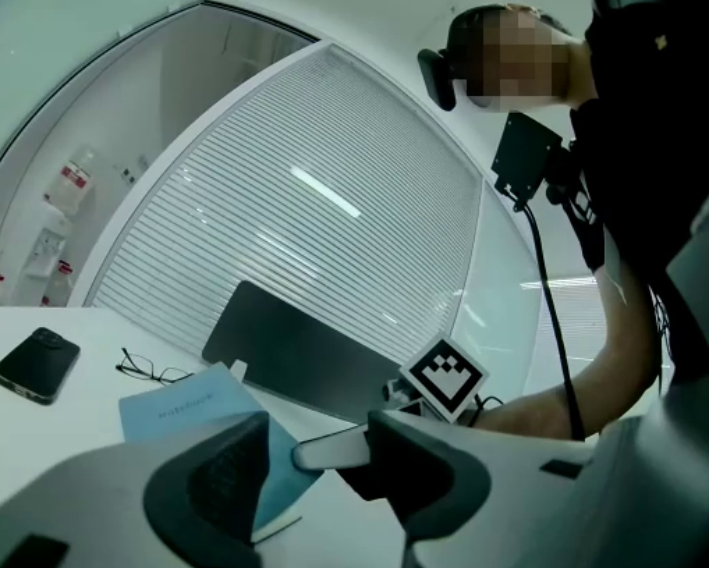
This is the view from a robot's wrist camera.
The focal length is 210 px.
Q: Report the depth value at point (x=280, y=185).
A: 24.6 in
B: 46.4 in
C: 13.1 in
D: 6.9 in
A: A
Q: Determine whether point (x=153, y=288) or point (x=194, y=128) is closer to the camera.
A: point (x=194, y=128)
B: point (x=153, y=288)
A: B
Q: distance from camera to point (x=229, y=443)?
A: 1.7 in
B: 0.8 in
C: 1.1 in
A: A
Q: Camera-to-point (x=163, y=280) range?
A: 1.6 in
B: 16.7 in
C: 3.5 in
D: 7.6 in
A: B
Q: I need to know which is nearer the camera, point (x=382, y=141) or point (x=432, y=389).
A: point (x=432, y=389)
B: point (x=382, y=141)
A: A
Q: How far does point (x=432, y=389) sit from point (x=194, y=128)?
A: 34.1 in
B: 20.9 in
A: A
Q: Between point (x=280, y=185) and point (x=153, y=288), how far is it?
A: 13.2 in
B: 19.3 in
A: B
